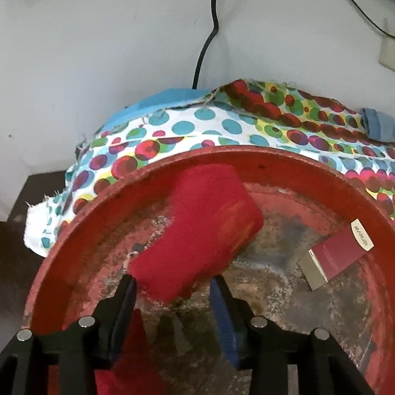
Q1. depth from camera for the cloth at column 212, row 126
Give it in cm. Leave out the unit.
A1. 22.6

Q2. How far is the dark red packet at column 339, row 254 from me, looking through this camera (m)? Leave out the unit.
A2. 0.131

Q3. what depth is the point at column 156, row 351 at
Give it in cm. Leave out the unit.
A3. 12.5

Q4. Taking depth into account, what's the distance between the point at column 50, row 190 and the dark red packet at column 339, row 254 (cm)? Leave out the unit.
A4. 53.9

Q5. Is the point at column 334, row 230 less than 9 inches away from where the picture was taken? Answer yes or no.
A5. yes

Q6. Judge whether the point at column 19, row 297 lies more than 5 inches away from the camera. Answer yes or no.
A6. yes

